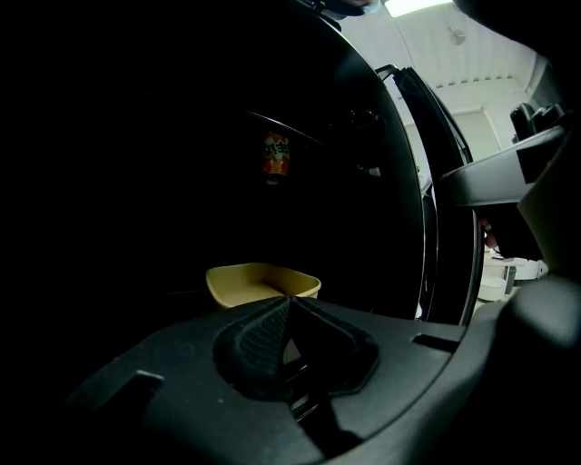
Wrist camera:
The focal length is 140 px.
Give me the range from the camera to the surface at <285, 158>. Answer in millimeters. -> Somewhere near 231 mm.
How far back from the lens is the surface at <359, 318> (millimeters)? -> The camera is 67 mm from the surface at <359, 318>.
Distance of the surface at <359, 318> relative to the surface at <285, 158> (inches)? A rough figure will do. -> Best guess: 10 in.
